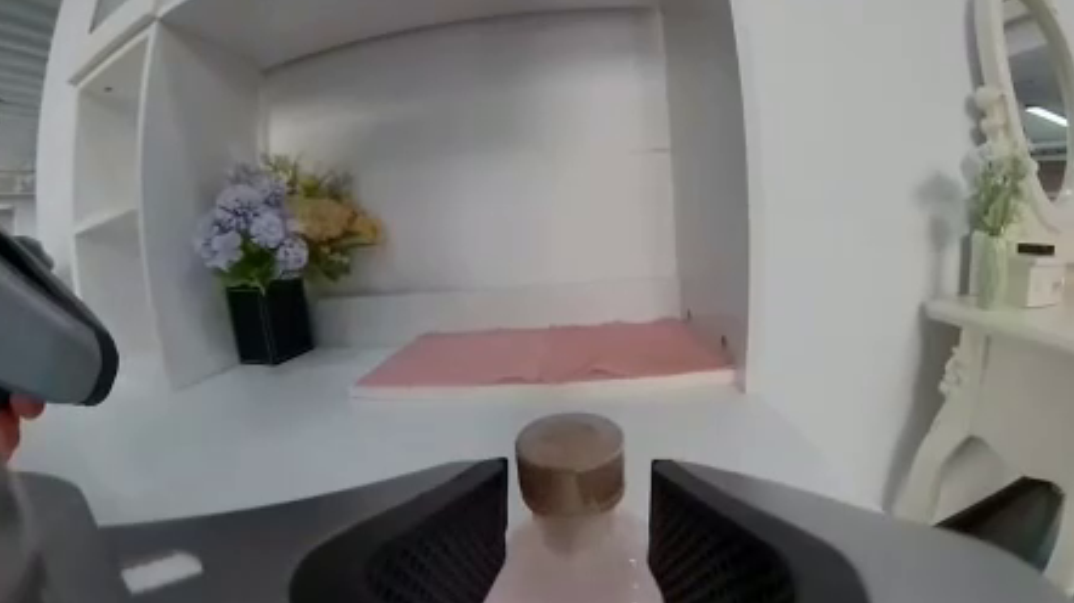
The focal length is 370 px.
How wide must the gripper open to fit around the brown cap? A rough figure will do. About 28 mm
